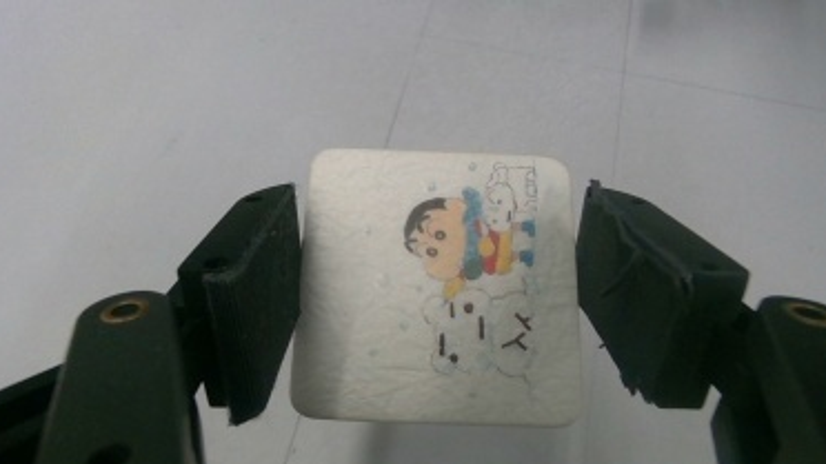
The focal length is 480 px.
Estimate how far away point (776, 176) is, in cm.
19.2
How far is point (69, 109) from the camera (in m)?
0.21
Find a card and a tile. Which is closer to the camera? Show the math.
Card: at (436, 331), depth ≈ 8.7 cm
Tile: at (571, 29), depth ≈ 22.3 cm
Compare the depths: 8.7 < 22.3
Closer: card
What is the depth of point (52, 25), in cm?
22.5
